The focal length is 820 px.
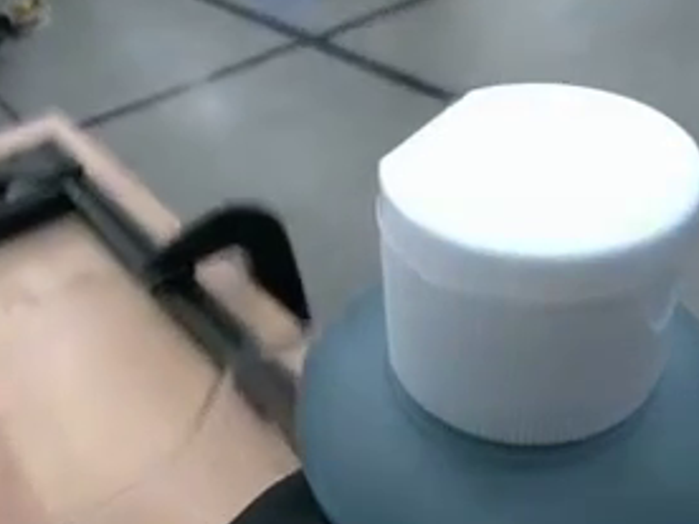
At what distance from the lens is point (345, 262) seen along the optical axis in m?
2.021

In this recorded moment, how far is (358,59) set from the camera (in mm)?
3071

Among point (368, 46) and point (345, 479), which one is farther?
point (368, 46)

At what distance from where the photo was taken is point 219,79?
313.5cm

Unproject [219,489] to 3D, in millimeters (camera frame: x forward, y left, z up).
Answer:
(339, 53, -94)

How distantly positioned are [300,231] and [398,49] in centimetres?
120.7

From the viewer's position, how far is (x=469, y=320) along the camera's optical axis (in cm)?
6.5

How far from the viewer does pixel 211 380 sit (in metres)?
0.396

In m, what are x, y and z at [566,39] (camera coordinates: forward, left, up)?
(2.916, -0.769, 0.783)

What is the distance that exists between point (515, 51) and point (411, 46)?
0.403 meters

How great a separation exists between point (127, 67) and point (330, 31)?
80.5 cm

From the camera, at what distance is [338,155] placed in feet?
8.138

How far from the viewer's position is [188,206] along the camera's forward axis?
2.380 meters

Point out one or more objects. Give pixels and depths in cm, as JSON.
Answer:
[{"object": "grey bottle", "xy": [522, 456], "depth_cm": 7.1}]

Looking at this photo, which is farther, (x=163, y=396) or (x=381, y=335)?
(x=163, y=396)

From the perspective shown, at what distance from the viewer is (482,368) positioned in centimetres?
6.7

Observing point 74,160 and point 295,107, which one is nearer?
point 74,160

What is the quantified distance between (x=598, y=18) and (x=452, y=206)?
126.65 inches
